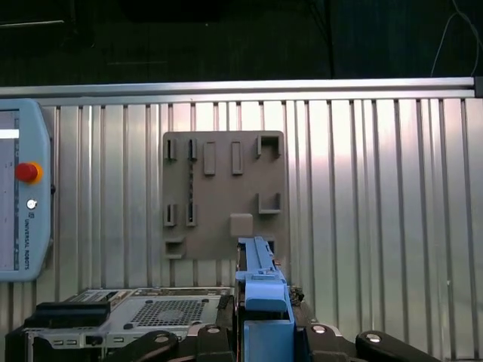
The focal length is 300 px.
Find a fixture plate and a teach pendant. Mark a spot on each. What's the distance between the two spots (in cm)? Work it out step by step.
Fixture plate: at (227, 189), depth ≈ 50.4 cm
Teach pendant: at (23, 196), depth ≈ 47.0 cm
Difference across the image ≈ 32.3 cm
Depth difference = 50.4 - 47.0 = 3.4 cm
Distance = √(difference across the image² + depth difference²) = √(32.3² + 3.4²) = 32.5 cm
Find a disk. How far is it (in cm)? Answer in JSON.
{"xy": [260, 280], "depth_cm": 15.0}
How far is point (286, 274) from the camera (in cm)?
51.0
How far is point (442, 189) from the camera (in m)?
0.517
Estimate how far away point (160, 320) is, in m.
0.366
